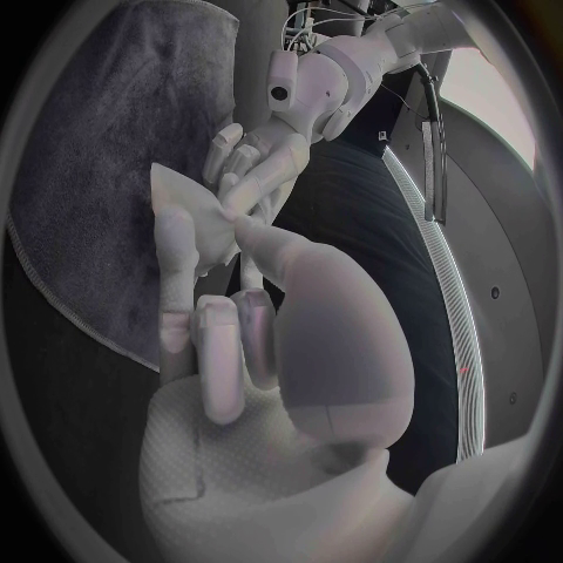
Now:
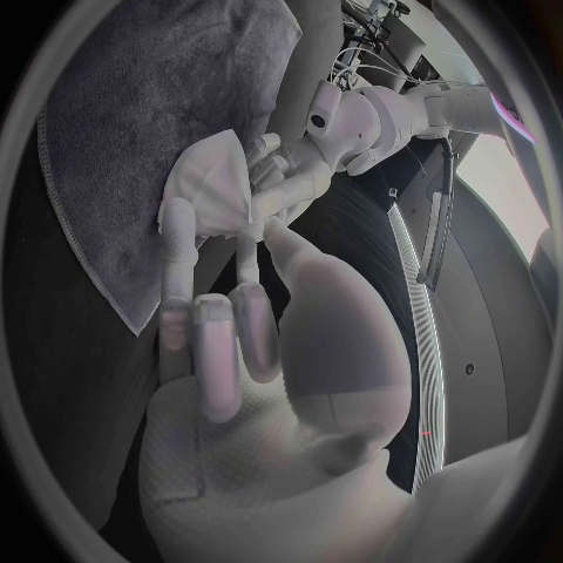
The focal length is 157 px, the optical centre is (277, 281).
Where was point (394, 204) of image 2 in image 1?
[386, 147]
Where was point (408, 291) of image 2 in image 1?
[420, 231]
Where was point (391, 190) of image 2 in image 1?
[380, 134]
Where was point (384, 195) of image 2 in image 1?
[374, 141]
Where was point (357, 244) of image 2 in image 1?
[358, 201]
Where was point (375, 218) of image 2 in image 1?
[371, 168]
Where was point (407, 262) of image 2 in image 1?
[413, 202]
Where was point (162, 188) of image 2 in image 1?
[146, 238]
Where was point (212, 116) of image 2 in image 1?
[173, 148]
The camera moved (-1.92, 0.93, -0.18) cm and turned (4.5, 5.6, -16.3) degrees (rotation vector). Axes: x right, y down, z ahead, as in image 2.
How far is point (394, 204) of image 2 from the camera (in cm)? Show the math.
In image 1: (386, 147)
Lens distortion: too large to triangulate
Depth by eye: about 206.6 cm
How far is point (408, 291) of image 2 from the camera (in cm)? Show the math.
In image 1: (420, 231)
Lens distortion: too large to triangulate
Depth by eye: about 145.4 cm
